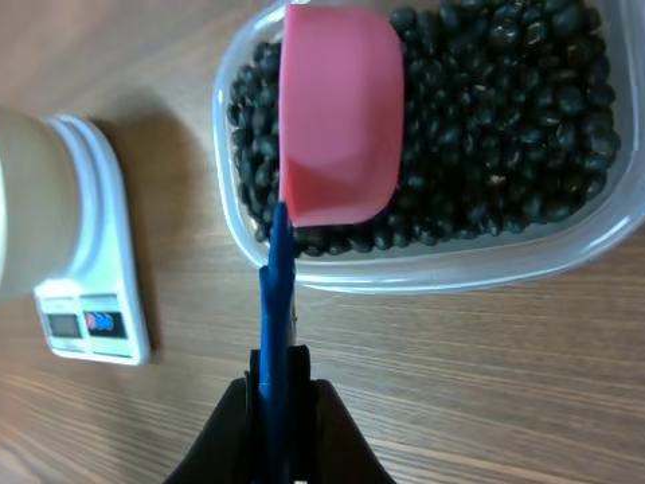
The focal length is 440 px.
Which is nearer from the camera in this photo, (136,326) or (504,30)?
(504,30)

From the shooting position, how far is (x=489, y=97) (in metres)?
0.176

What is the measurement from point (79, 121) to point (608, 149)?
361 mm

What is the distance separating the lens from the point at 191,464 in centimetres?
5.9

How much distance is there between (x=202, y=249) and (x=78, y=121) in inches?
6.28

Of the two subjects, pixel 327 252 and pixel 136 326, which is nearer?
pixel 327 252

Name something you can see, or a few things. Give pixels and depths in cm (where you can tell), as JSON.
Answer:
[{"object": "pink scoop", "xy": [339, 114]}, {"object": "pellets", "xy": [504, 121], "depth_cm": 17.3}]

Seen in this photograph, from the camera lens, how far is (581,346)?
0.195 m

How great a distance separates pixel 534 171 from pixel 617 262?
57 millimetres

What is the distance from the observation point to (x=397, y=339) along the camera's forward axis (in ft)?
0.784

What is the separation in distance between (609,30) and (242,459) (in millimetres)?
169

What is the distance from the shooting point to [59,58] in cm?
39.8

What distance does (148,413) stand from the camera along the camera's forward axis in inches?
14.44

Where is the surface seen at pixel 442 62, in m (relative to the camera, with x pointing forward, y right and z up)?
(0.176, 0.047, 0.071)

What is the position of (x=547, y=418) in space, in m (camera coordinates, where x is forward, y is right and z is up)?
(0.204, 0.101, -0.080)

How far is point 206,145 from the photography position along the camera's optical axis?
0.995ft

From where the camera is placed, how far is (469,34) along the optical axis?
169mm
